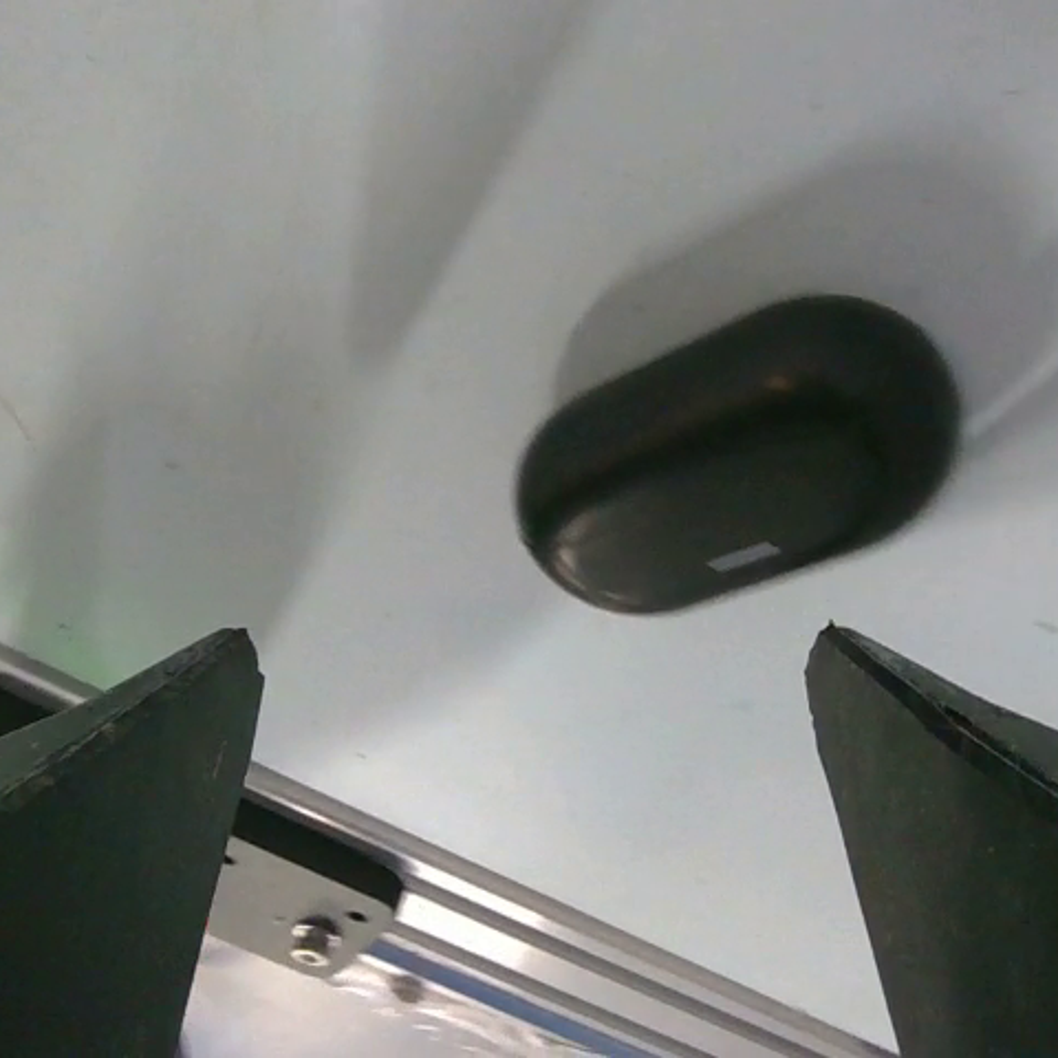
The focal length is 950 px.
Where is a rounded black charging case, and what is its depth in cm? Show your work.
Location: (750, 457)
Endpoints: (520, 527), (950, 381)
Apparent size = √((950 - 520)² + (527 - 381)²) = 454 px
Actual size ≈ 6.6 cm
Depth = focal length × actual size / apparent size = 950 × 6.6 / 454 = 13.8 cm
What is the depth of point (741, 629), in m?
0.178
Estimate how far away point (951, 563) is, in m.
0.158
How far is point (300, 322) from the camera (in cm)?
15.3
